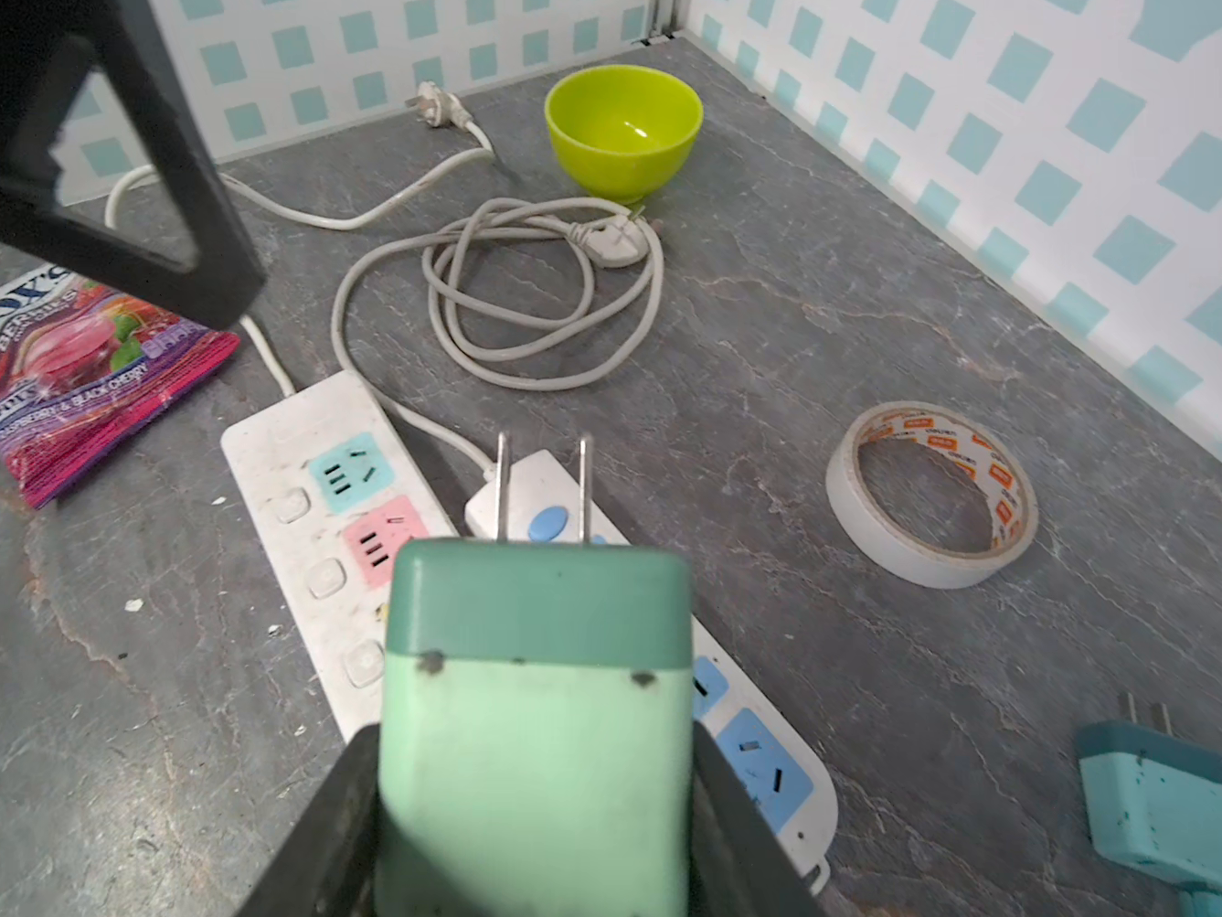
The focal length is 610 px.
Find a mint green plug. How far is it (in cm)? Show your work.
Position in the image: (536, 702)
Edge pixels: (381, 741), (690, 752)
Span in the image = sqrt((690 - 381)**2 + (752 - 741)**2) = 309 px
Real span ~ 4.3 cm
Depth = focal length * real span / span in the image = 610 * 4.3 / 309 = 8.5 cm
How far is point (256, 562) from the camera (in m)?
0.31
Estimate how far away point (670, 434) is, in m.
0.35
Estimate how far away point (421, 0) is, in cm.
56.7
